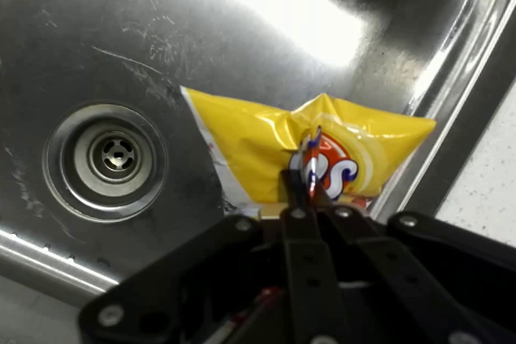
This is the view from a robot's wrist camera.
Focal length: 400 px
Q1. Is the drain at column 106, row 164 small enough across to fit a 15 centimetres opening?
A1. Yep

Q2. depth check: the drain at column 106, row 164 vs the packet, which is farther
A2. The drain

